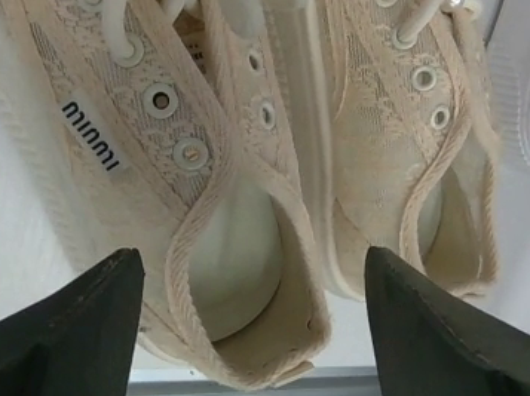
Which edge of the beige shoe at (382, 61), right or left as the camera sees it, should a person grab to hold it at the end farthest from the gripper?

right

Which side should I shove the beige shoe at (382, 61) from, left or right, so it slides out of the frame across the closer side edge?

left

